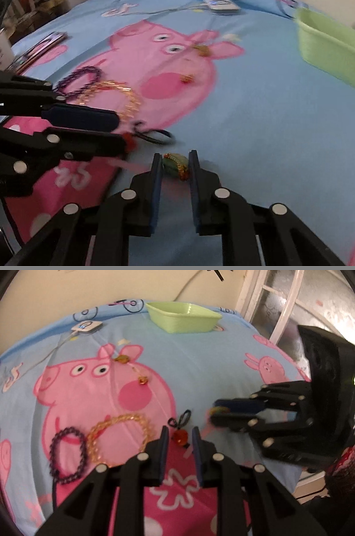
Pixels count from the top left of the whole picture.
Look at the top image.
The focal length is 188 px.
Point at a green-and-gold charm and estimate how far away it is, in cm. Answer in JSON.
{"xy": [177, 165], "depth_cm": 12.2}
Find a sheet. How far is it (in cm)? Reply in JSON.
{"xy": [265, 118], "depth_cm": 15.0}
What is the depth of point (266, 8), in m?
0.34
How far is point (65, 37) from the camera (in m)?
0.34
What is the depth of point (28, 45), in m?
0.36
